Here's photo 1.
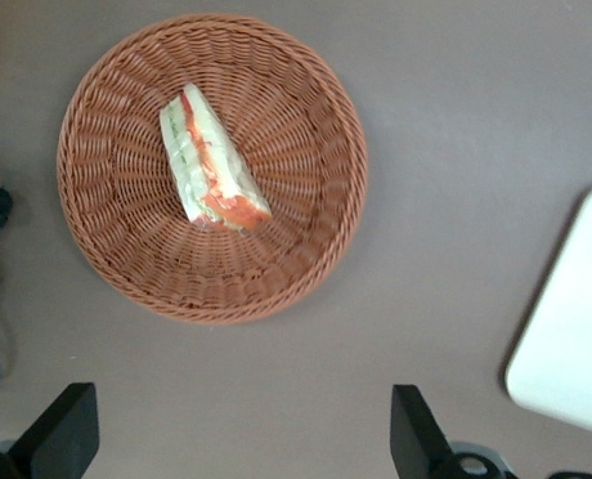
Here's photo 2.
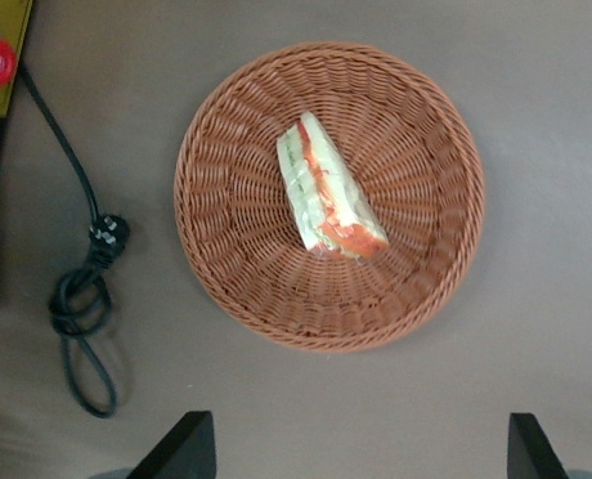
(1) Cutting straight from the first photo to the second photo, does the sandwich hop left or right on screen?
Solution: Right
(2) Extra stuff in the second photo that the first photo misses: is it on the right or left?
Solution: Left
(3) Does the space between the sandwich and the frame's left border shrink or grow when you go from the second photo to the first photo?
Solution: Shrink
